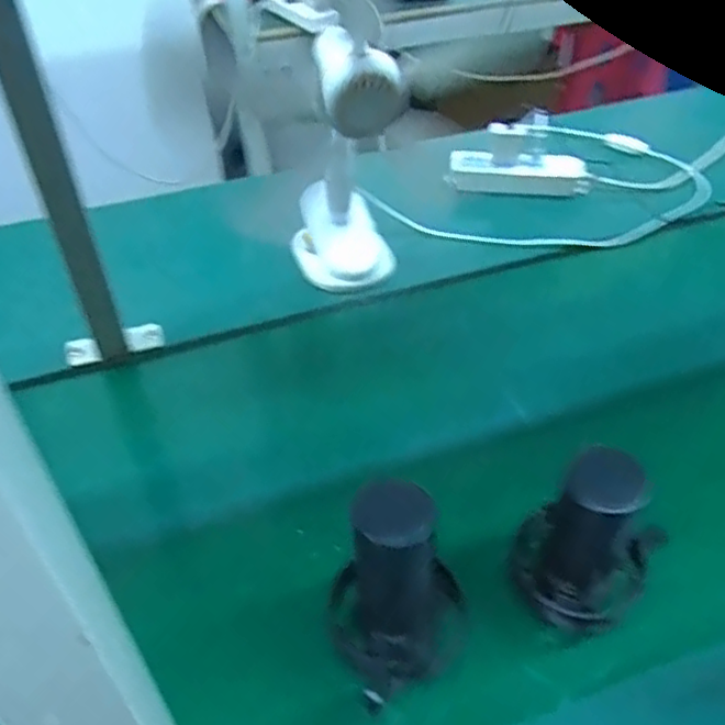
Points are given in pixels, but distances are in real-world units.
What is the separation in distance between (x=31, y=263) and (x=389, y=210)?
0.539m

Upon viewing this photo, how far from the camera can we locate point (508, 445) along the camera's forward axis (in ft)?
2.379

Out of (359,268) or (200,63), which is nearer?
(359,268)

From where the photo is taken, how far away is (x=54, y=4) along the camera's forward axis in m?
1.459

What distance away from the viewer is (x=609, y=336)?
88.0cm

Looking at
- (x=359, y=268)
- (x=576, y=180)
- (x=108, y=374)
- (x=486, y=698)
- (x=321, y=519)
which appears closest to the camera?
(x=486, y=698)

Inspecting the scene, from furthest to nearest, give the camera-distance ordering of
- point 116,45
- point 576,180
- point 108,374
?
point 116,45, point 576,180, point 108,374

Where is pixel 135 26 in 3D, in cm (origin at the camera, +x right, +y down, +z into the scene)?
(-50.2, -74.3, 165.0)

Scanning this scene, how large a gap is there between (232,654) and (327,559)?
10.7cm

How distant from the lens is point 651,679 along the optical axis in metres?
0.554

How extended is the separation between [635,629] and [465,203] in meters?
0.585

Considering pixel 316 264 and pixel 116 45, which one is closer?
pixel 316 264

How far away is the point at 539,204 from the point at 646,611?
1.892 ft

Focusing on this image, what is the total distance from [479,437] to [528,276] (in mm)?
299

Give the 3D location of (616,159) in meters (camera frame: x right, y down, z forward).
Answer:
(0.354, -0.282, 1.038)

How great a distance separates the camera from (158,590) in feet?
2.037

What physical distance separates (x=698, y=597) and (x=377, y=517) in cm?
30.8

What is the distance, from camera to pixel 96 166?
1725 mm

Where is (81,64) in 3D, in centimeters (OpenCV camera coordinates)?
(-60.3, -64.1, 160.1)

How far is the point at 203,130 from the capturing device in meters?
1.811

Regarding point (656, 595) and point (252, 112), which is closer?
point (656, 595)

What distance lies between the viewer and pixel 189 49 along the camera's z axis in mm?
1708

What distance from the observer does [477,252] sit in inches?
37.05
